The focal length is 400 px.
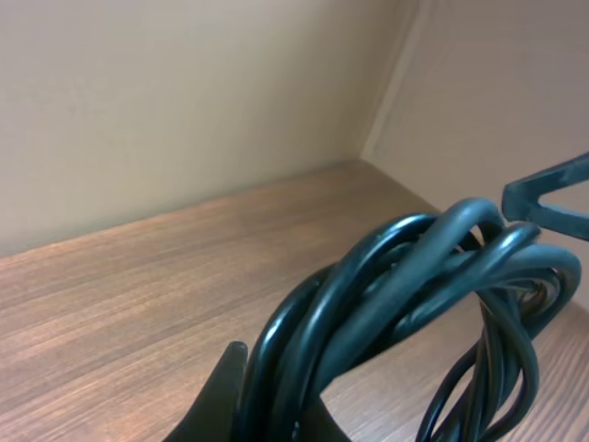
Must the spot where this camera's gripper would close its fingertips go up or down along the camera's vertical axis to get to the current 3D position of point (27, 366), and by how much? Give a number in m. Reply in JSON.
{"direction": "down", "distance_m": 0.131}

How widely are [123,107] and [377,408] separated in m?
0.523

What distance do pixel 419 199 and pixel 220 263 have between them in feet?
1.705

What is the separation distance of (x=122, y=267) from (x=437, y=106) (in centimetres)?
69.9

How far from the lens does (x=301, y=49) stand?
2.279 feet

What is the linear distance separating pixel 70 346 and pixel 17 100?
302mm

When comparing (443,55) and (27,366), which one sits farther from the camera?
(443,55)

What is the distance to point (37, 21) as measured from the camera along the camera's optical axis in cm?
41.6

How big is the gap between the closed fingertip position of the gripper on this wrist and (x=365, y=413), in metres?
0.453

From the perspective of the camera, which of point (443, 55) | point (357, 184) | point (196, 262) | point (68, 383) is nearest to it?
point (68, 383)

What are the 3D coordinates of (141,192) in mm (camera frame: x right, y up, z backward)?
(-256, 48, -646)

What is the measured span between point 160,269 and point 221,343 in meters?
0.154

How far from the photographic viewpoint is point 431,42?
831mm

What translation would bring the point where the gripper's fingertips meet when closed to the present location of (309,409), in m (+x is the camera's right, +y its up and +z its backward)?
(0.011, 0.003, 0.030)

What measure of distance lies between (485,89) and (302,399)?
85.2 cm

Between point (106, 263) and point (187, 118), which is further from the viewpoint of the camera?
point (187, 118)

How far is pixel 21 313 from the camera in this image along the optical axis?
18.52 inches

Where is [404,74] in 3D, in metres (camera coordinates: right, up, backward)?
(0.239, 0.322, -0.894)

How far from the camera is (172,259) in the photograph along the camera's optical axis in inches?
23.85

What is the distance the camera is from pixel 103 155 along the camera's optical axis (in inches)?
22.16

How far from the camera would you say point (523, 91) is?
74.2 centimetres

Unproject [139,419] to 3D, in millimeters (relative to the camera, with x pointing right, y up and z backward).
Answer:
(-168, -215, -415)

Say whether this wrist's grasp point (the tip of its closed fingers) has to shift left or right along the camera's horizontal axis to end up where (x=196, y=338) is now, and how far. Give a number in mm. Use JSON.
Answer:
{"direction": "left", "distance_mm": 120}

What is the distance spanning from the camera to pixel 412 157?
93.7 centimetres

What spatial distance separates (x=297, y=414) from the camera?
65mm

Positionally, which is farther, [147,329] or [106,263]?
[106,263]

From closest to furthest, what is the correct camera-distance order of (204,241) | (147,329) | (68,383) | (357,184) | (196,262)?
(68,383), (147,329), (196,262), (204,241), (357,184)
